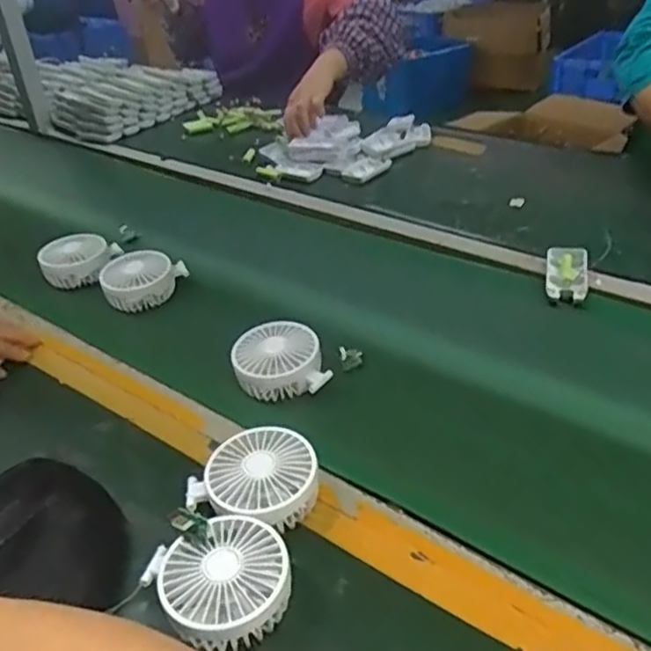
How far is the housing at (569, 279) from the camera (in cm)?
80.5
